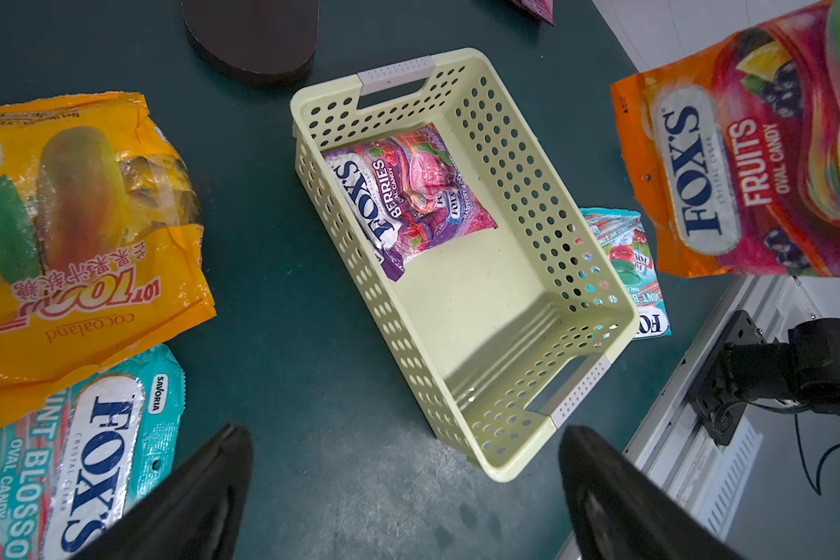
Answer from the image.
Relative to the gripper, where exactly is the yellow bag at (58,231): left/right, above/below, ahead/behind (millimeters)? A rough figure will do. left: 204 / up: 5 / forward: 124
